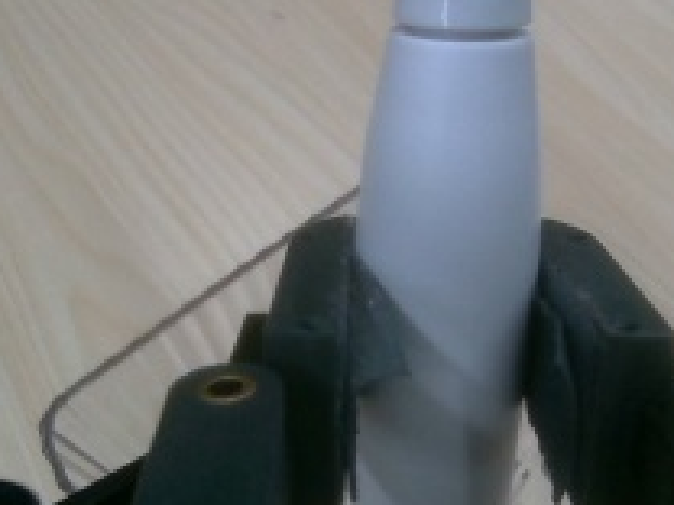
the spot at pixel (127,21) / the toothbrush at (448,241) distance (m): 0.33
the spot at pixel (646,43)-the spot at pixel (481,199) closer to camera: spot at pixel (481,199)
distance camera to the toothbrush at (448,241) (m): 0.08
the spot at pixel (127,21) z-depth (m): 0.37
